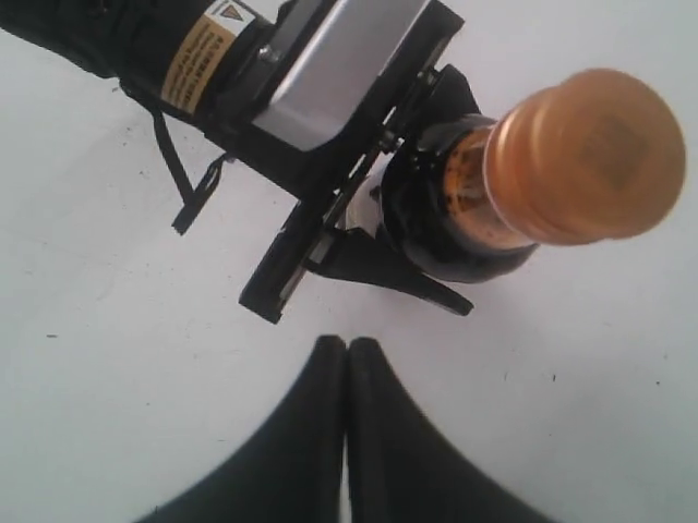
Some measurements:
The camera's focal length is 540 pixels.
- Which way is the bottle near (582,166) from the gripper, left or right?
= right
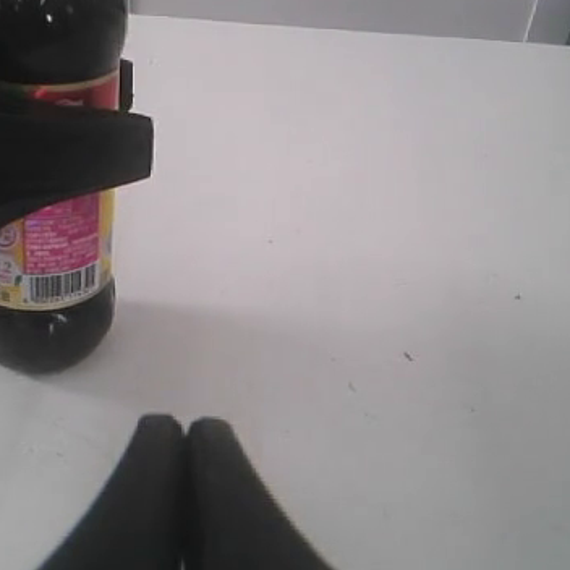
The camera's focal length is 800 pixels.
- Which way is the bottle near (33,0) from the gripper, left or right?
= left
